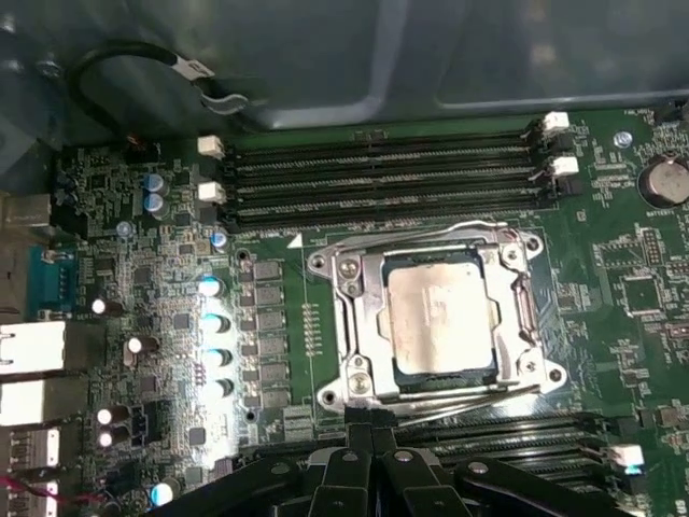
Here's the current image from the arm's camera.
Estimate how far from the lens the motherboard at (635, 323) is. about 184 millimetres
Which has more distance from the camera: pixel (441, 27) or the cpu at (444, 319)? the cpu at (444, 319)
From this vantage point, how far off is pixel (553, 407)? about 176 millimetres
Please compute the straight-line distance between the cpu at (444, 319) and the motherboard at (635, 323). about 87 millimetres
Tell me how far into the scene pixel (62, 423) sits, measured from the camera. about 159 millimetres
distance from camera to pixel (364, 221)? about 189 millimetres
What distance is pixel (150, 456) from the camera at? about 169 millimetres
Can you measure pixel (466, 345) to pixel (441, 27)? about 118 millimetres
